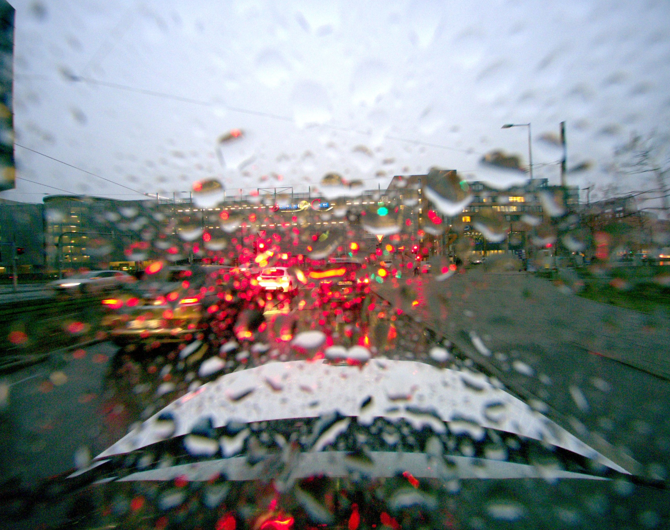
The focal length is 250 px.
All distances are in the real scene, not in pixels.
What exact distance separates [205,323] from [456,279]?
54.3ft

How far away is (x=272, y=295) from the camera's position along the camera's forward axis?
39.9 ft

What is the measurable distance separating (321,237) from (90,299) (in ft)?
212

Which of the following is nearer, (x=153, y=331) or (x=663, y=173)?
(x=153, y=331)

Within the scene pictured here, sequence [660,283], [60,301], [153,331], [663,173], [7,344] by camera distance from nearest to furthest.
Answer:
[153,331]
[7,344]
[663,173]
[660,283]
[60,301]

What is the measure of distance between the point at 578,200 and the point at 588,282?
7.80 m

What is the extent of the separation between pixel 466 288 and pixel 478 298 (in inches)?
121

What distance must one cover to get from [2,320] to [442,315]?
12.9 meters

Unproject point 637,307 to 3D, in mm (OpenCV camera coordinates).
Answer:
(7419, 1082, 6252)

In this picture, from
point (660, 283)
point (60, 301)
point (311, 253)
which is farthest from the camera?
point (311, 253)

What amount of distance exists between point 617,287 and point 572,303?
461 cm

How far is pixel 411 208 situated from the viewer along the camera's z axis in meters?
20.8

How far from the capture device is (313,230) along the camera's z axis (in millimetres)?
76330

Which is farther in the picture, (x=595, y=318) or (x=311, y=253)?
(x=311, y=253)

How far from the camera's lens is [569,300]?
300 inches

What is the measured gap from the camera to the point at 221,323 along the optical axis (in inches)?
189

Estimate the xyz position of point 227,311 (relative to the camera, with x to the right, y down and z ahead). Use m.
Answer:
(-2.30, 0.97, 5.13)

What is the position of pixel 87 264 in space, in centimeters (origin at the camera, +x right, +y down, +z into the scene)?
(-7921, 27, 7878)

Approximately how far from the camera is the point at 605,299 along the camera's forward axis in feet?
24.5

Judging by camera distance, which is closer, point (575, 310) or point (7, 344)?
point (7, 344)

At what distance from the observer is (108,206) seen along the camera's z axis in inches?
3065

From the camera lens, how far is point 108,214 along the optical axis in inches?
3072

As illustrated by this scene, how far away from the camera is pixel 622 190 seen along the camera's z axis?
994 cm
